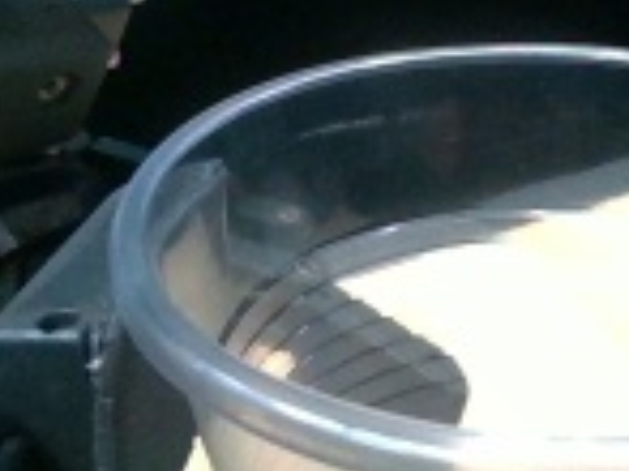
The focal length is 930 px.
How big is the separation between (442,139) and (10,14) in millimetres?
96

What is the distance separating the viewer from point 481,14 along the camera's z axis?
3.388ft

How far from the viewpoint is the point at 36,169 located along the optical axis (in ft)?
0.688

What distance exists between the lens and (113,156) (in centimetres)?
21.9

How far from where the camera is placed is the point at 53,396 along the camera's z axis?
76 mm

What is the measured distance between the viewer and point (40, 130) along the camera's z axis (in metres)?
0.205

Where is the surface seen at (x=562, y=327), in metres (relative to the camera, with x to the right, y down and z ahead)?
(0.041, 0.015, 0.150)

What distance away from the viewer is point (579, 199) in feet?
0.469

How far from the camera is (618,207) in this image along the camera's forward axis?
0.139 m

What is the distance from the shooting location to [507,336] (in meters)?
0.154

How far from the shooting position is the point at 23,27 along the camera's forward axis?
0.189 m

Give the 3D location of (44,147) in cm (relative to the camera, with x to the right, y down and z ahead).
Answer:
(-5.8, -1.9, 21.0)

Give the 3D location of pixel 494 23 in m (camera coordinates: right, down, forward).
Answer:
(0.209, -0.244, 1.045)
